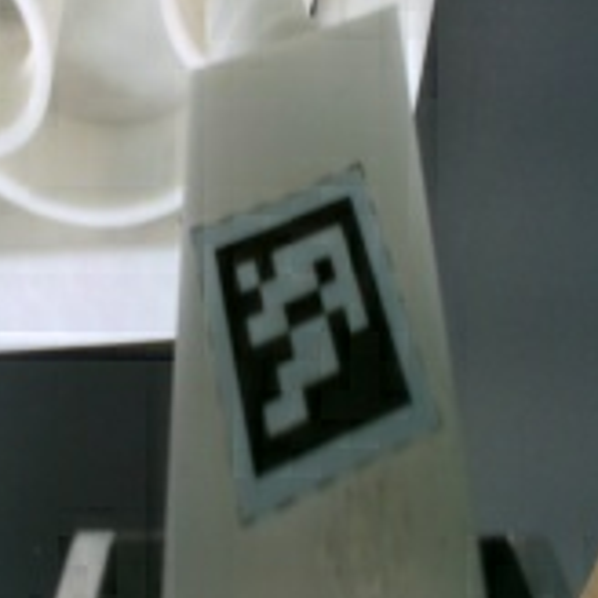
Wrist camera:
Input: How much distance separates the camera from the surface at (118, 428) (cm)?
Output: 22.3 centimeters
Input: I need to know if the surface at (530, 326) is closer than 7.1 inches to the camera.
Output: no
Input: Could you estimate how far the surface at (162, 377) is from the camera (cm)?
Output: 21.5 centimeters
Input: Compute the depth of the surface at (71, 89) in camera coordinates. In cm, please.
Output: 15.4 centimeters
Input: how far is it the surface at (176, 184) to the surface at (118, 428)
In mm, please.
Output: 94 millimeters
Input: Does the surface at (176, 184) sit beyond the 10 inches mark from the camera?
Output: no
